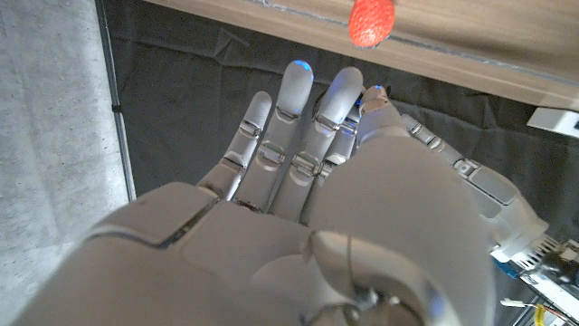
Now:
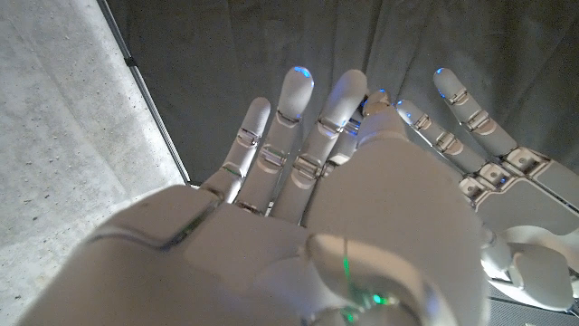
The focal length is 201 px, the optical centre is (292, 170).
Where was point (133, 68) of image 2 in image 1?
[118, 114]
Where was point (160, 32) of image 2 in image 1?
[154, 91]
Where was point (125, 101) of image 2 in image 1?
[97, 141]
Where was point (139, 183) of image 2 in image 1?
[79, 227]
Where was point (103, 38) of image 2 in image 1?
[98, 85]
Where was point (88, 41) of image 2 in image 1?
[81, 85]
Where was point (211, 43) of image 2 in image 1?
[198, 109]
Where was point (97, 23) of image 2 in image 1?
[97, 73]
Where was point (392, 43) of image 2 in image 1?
hidden
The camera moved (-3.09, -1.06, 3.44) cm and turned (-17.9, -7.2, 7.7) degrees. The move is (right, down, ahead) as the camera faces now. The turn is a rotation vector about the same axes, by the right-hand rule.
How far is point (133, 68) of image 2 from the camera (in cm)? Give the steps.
Match in image 1: (118, 114)
Lens distortion: small, but non-square pixels can throw off triangulation
Depth: about 70.5 cm
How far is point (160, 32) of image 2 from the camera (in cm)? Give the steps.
Match in image 1: (154, 91)
Lens distortion: small, but non-square pixels can throw off triangulation
Depth: about 61.3 cm
